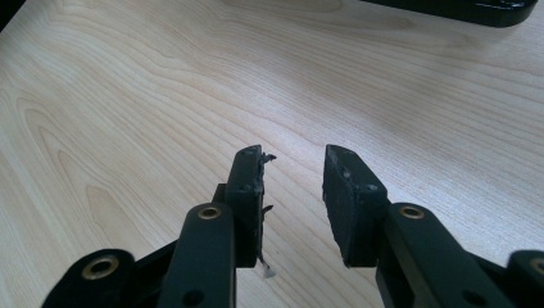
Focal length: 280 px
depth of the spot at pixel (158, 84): 23.7 cm
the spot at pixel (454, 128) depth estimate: 14.6 cm
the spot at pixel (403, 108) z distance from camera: 15.9 cm
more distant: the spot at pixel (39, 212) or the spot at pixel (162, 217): The spot at pixel (39, 212)
